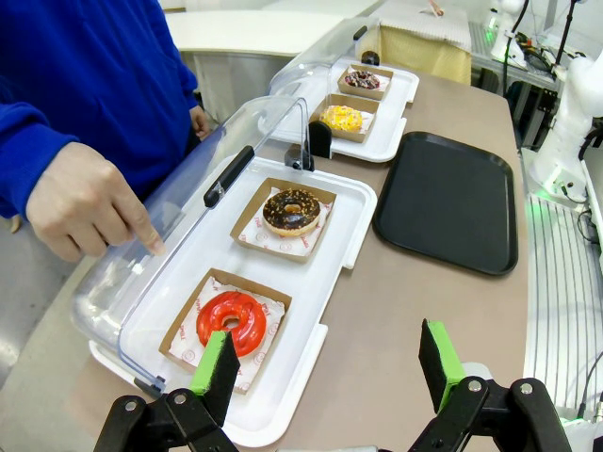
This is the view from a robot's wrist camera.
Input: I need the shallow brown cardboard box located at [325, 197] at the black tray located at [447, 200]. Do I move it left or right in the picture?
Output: right
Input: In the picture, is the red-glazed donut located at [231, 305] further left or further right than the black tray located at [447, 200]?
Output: left
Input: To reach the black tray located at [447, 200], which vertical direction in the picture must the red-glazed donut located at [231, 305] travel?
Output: up
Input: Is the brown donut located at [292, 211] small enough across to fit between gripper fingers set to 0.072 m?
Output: No.
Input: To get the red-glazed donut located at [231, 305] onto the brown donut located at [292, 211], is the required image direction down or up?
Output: up
